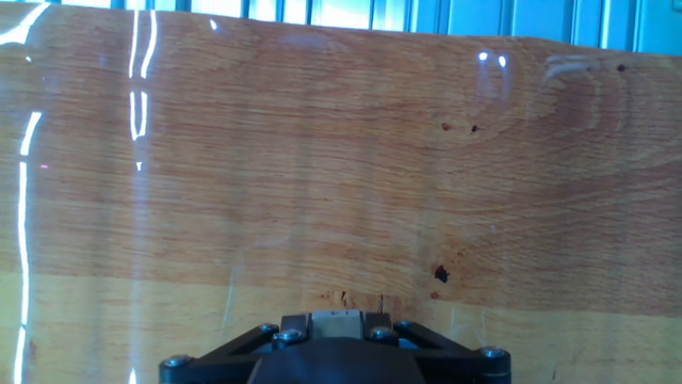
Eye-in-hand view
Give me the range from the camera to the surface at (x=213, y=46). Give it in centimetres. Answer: ~29.2 cm.
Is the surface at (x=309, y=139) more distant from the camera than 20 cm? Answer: Yes.
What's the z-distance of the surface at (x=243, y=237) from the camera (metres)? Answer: ~0.294 m.
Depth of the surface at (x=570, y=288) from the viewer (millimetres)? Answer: ~297 mm.
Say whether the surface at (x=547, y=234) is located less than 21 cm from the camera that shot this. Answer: No.
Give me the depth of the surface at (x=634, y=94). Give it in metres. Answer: ~0.297 m.
